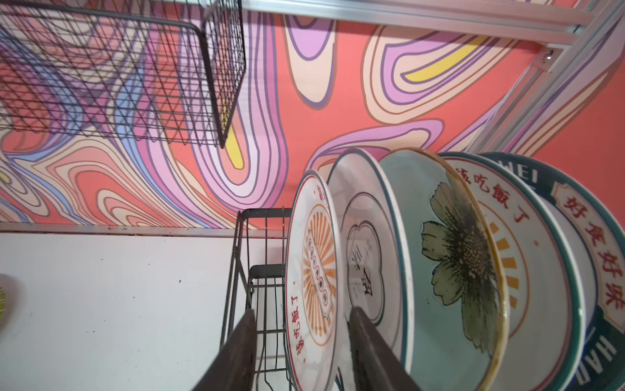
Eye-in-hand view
Would the right arm have the shorter reach to the pale green flower plate at (439,253), if arms stood at the photo's left and right edges?
Yes.
Does the right half of the photo contain less or more of the pale green flower plate at (439,253) than the left half?
More.
